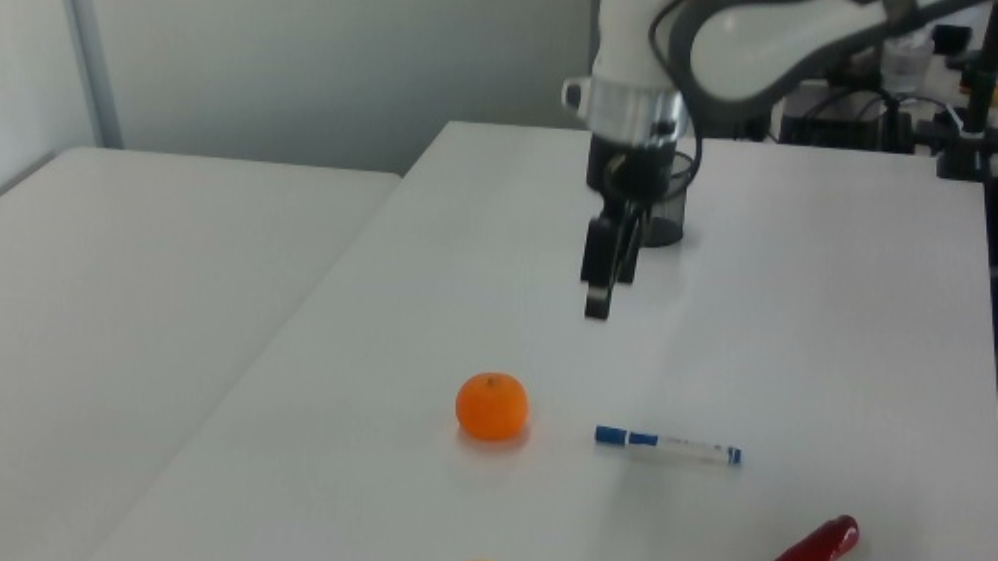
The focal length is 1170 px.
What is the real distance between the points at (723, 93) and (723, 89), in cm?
0.3
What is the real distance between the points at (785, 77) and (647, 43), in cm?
14.2
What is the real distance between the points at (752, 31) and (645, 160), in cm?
18.4
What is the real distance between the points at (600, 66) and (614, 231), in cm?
13.8
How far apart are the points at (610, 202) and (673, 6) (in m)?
0.172
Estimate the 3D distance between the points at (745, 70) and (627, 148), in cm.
20.8
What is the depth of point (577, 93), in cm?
104.9
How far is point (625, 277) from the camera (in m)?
1.152
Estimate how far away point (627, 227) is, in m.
1.056
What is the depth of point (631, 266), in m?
1.143
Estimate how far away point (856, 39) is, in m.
0.826
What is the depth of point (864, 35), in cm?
82.4
